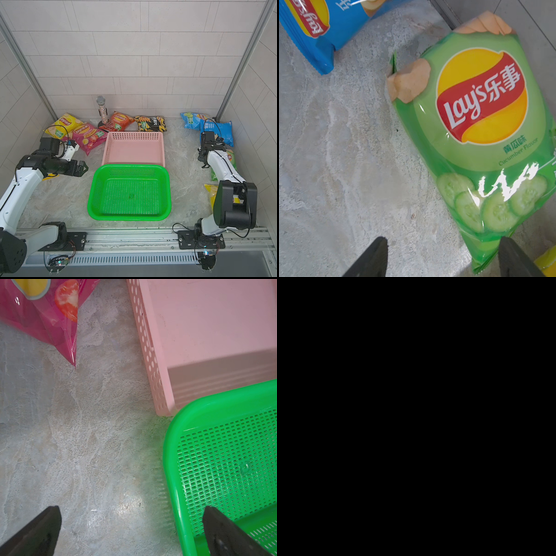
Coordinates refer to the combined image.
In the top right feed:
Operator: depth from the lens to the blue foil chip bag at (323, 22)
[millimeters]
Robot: 174 millimeters
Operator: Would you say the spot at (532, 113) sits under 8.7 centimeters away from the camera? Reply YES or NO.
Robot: NO
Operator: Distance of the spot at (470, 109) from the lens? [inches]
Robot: 5.4 inches
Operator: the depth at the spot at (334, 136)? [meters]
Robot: 0.210 meters
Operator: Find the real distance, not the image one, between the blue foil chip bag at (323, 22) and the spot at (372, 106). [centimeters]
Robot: 8.1 centimeters
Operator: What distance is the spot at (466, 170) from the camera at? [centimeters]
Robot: 13.9 centimeters
